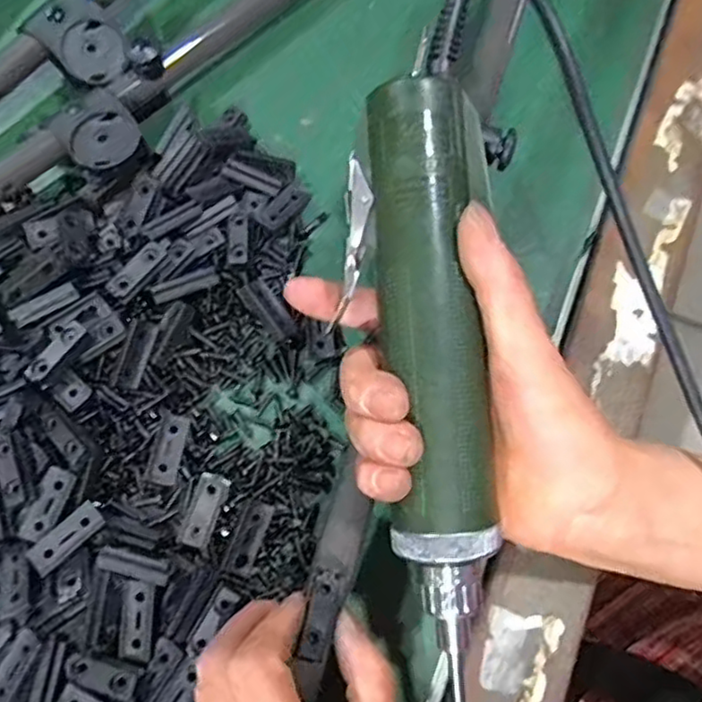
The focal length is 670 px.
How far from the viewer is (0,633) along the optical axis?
30.2 cm

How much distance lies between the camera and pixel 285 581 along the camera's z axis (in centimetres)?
31.8

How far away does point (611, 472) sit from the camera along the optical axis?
9.80 inches

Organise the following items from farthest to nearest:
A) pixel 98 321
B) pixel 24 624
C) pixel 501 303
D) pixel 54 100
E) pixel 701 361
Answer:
1. pixel 701 361
2. pixel 54 100
3. pixel 98 321
4. pixel 24 624
5. pixel 501 303

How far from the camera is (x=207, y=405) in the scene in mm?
347

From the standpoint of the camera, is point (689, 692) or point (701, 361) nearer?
point (689, 692)

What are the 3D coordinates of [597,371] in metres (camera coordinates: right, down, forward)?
(0.128, 0.010, 0.347)

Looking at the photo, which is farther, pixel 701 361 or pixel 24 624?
pixel 701 361

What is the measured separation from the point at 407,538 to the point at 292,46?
0.320m

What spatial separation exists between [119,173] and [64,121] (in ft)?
0.138

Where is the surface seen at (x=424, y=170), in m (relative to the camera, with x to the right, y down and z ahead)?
(0.028, -0.068, 0.253)

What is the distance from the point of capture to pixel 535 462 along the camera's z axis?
10.01 inches

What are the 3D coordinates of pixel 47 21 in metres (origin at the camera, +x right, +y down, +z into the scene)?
(-0.174, -0.189, 0.385)

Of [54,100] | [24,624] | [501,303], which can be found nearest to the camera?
[501,303]

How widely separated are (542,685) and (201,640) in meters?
0.154

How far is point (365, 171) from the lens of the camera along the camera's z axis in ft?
0.864

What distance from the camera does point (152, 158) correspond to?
38.8 centimetres

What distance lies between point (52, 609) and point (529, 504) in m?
0.216

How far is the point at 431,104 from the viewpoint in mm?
260

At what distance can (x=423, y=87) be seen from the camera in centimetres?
26.1

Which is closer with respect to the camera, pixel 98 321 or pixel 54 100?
pixel 98 321

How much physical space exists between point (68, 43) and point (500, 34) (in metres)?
0.243

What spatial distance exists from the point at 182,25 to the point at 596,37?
26.9 cm
